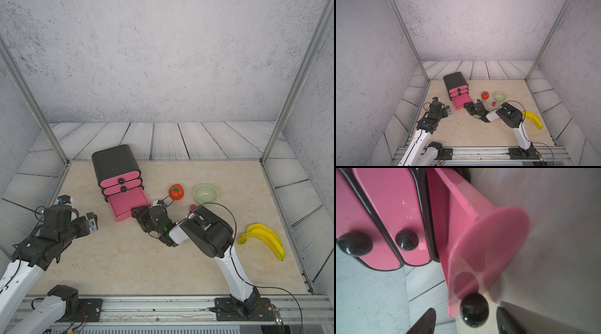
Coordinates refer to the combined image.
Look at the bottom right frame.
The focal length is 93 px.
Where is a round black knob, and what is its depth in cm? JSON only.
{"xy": [474, 310], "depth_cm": 8.0}
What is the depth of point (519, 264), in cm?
6.7
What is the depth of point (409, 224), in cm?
12.6
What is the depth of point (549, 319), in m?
0.05
